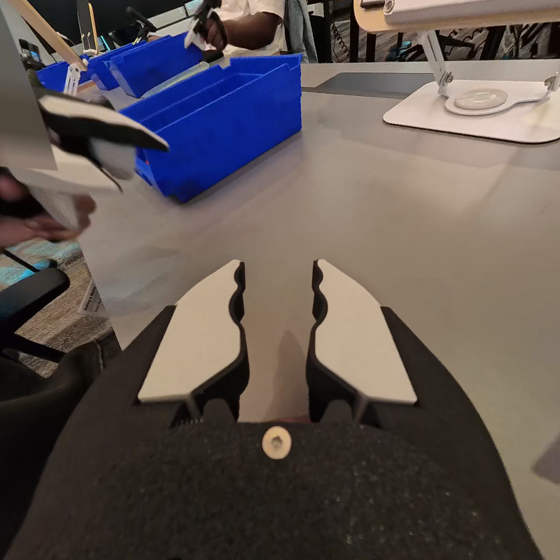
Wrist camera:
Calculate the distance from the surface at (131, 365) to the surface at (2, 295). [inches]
18.9 in.
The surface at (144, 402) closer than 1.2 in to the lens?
No.
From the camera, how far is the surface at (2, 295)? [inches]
14.1 in.
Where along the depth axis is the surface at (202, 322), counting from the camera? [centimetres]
8.4 cm.
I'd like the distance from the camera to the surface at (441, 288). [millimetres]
198 mm.
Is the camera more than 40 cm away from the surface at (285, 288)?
No.
